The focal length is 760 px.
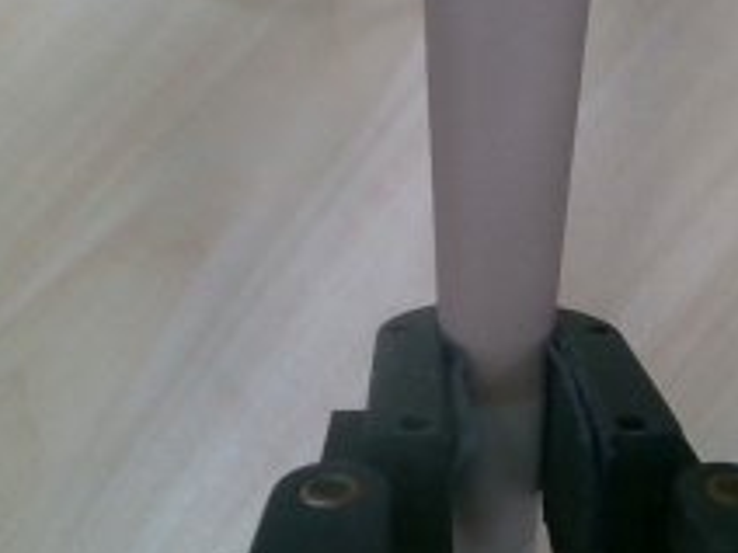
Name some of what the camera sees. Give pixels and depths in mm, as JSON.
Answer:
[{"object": "handle", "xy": [503, 116], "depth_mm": 75}]

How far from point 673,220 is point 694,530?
4.97 inches

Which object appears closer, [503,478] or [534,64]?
[534,64]

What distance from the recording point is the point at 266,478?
6.98 inches

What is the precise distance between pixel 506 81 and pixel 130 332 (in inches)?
5.49

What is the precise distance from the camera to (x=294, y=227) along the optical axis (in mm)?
189

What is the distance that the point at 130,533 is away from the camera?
0.179 m

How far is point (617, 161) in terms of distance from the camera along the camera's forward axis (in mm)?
182

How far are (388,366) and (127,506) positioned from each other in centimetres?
11.6

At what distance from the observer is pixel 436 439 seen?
0.248 ft

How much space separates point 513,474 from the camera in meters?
0.103

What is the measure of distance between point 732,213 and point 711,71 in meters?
0.037

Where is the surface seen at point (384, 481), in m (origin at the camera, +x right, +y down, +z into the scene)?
(0.002, 0.020, 0.072)

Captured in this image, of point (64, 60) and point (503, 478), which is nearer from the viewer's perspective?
point (503, 478)

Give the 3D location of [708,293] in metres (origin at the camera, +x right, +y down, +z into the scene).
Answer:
(0.080, 0.004, 0.173)

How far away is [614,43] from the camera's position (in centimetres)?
18.9

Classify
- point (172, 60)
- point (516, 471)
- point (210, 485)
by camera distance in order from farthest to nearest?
point (172, 60)
point (210, 485)
point (516, 471)

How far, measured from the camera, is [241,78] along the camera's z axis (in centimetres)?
19.8
